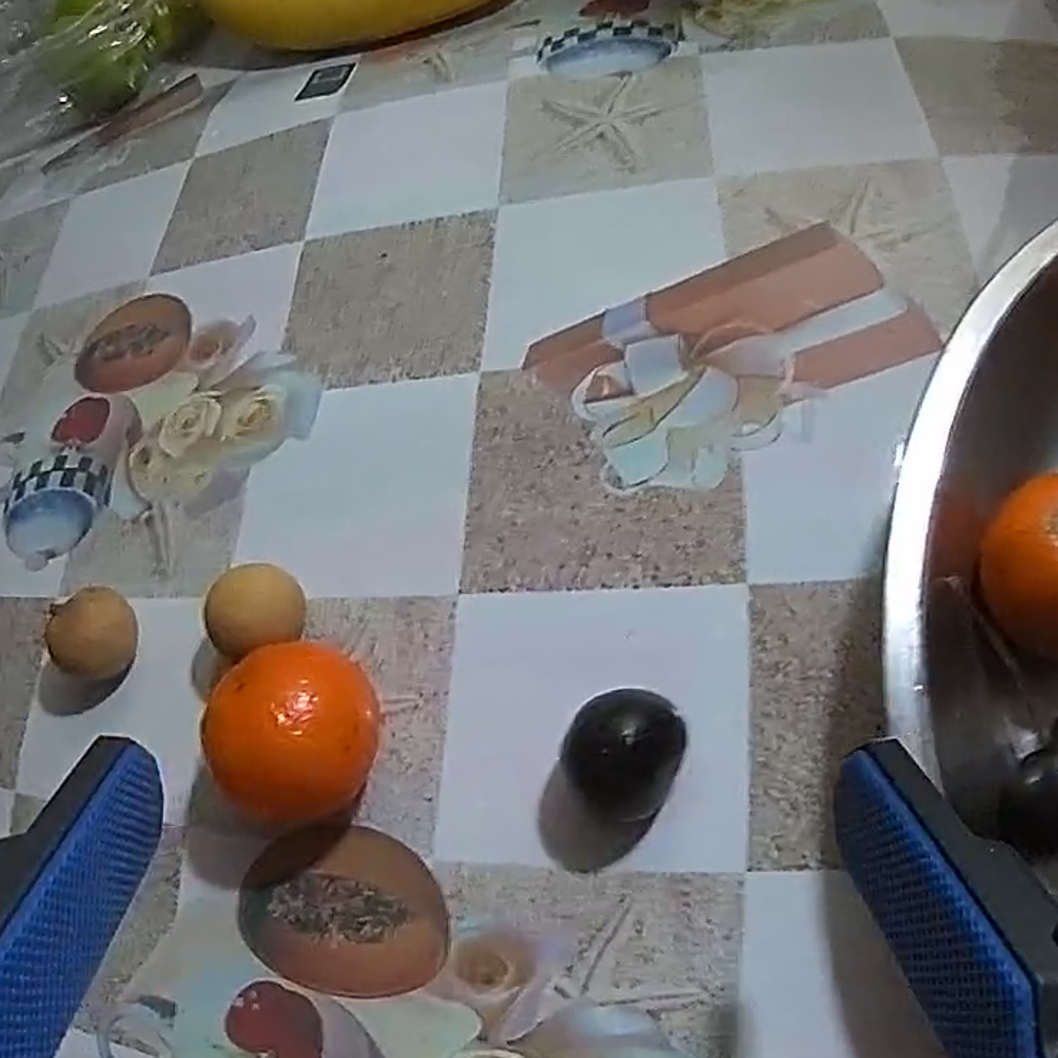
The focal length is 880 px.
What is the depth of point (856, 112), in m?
0.231
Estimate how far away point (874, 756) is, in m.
0.104
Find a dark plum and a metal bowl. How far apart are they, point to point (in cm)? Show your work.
Dark plum: pixel (624, 755), depth ≈ 15.6 cm
Metal bowl: pixel (1054, 322), depth ≈ 16.2 cm
Offset across the image ≈ 13.2 cm
Depth offset = 16.2 - 15.6 = 0.6 cm
Distance = sqrt(offset across the image^2 + depth offset^2) = sqrt(13.2^2 + 0.6^2) = 13.2 cm
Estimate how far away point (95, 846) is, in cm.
9.0
